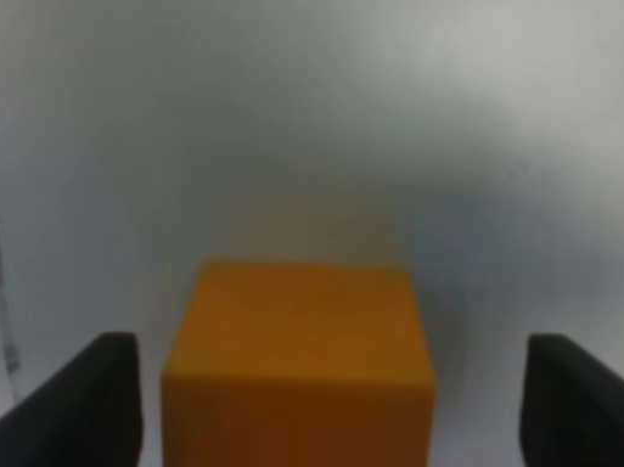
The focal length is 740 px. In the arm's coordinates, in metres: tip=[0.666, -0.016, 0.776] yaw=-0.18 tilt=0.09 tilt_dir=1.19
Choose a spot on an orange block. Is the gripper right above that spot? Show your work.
Orange block: at (298, 364)
Where the gripper would land: (334, 359)
Gap right in the picture ≈ -0.006 m
Gap up in the picture ≈ 0.011 m
Picture right, in the arm's axes = (cos(yaw), sin(yaw)) = (cos(-0.18), sin(-0.18)) = (0.984, -0.179)
Picture up, in the arm's axes = (-sin(yaw), cos(yaw)) = (0.179, 0.984)
Move = gap right × picture right + gap up × picture up = -0.006 × (0.984, -0.179) + 0.011 × (0.179, 0.984) = (-0.004, 0.012) m
New position = tip + move = (0.666, -0.016) + (-0.004, 0.012) = (0.662, -0.004) m
Distance to move = √((-0.004)² + 0.012²) = 0.013 m
Lined up (within 0.02 m)? 0.013 < 0.02, so yes
